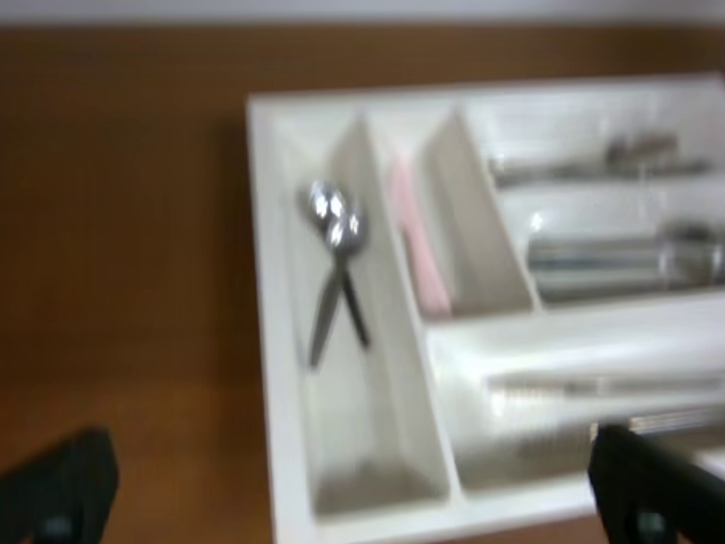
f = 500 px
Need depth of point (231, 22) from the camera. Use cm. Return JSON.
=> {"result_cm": 55.6}
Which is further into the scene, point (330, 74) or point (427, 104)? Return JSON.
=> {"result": "point (330, 74)"}
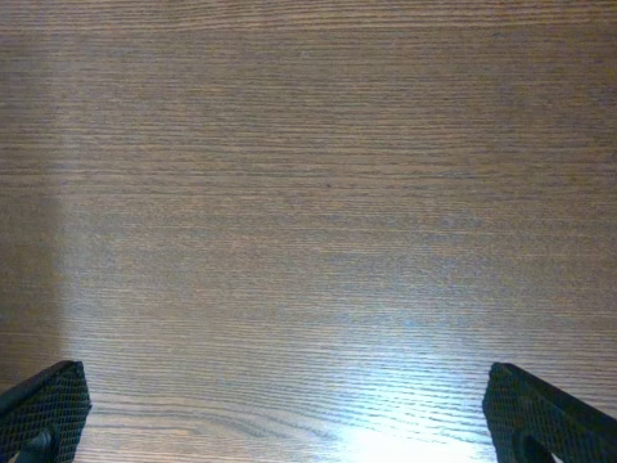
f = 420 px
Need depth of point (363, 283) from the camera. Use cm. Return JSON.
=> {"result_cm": 27.9}
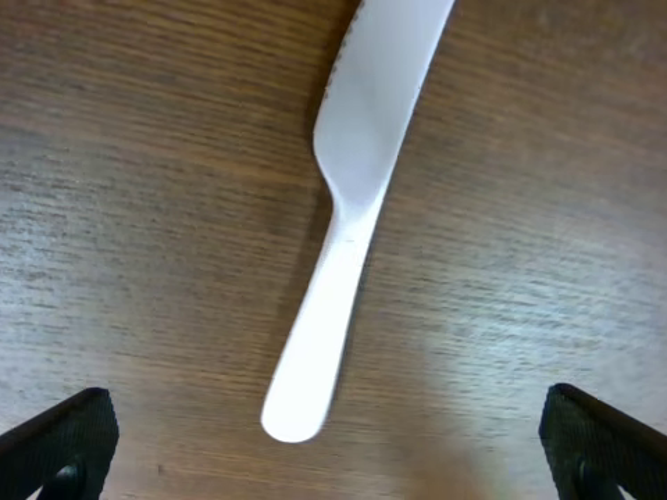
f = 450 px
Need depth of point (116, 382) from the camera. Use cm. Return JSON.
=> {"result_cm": 15.4}
